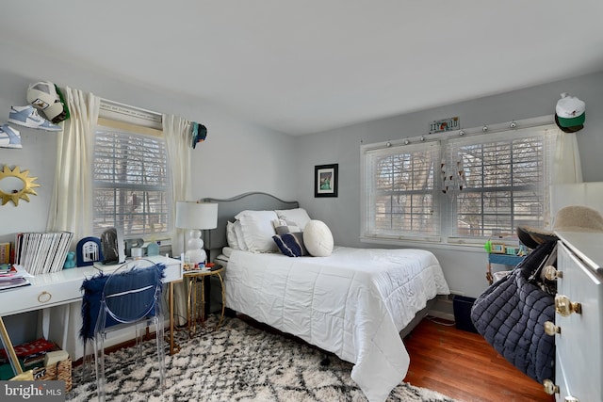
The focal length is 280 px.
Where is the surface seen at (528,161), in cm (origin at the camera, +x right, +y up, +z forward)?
(216, 38, 269)

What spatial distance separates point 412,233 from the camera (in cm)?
336

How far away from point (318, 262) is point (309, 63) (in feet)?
5.34

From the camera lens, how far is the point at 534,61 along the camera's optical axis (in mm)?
2184

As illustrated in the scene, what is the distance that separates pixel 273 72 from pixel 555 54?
6.98 ft

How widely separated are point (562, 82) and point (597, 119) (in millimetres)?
430

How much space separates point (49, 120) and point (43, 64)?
45 cm

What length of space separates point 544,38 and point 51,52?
3474mm

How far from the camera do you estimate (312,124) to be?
388 centimetres

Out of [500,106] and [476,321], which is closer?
[476,321]

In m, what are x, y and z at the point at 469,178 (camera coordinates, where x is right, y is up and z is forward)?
(1.78, 0.24, 2.99)

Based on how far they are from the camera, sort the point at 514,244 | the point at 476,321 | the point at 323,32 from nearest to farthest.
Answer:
the point at 476,321 < the point at 323,32 < the point at 514,244

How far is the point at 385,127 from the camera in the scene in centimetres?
356

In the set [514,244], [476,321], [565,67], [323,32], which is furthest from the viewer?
[514,244]

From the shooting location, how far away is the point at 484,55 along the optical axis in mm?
2084

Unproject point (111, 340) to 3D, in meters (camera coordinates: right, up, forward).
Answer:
(-1.63, -1.20, 2.43)

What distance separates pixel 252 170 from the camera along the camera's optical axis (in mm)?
3734

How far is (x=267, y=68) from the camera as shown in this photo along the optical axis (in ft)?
7.58

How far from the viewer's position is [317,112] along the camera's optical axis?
338 cm

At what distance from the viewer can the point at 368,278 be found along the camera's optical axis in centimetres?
197

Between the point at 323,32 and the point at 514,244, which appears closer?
the point at 323,32

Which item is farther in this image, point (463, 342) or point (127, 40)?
point (463, 342)

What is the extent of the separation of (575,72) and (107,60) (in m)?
3.81
